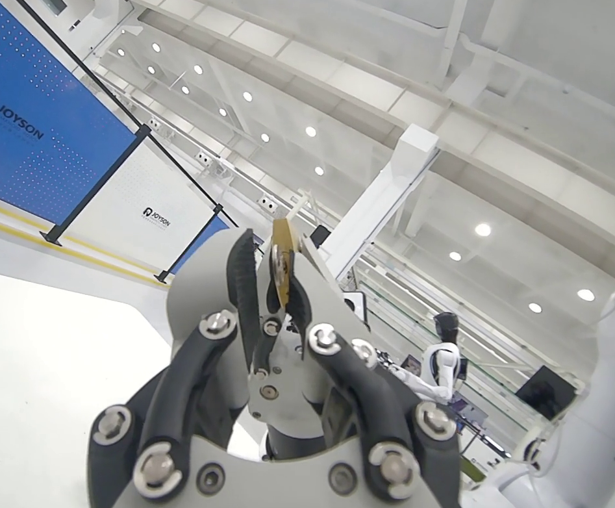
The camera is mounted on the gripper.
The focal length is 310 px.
How far back from the lens is the brass key near [282, 268]? Tell me briefly.
It's roughly 142 millimetres from the lens.
Camera-to-spot at pixel [53, 407] range? Tell me briefly.
I'd say 320 millimetres.
Which is nearer in depth, the spot at pixel [296, 304] or the spot at pixel [326, 51]? Tell me briefly.
Should be the spot at pixel [296, 304].
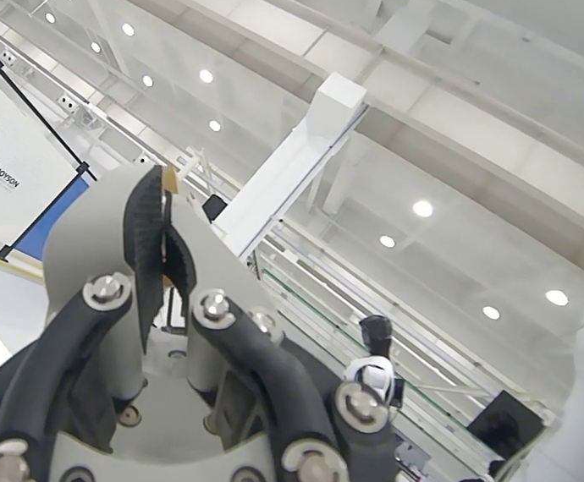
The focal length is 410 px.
How far back from the lens is the spot at pixel [231, 475]? Tell me briefly.
It's roughly 75 millimetres from the lens.
Camera-to-spot at pixel [366, 473] range? Tell me briefly.
I'd say 84 millimetres.
Which is nearer in depth, the spot at pixel [531, 377] or the spot at pixel [135, 195]? Tell me briefly.
Should be the spot at pixel [135, 195].
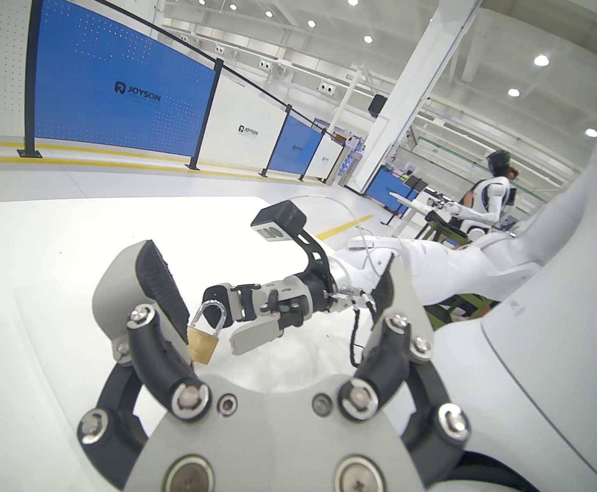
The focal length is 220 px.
How far back from the lens is the brass lock near [203, 345]? Tell me briefly.
It's roughly 273 millimetres from the lens.
Camera-to-spot at pixel [46, 250] range? Tell me briefly.
I'd say 327 millimetres.
Which is nearer in depth, the spot at pixel [322, 403] or the spot at pixel [290, 338]? Tell me briefly.
Should be the spot at pixel [322, 403].
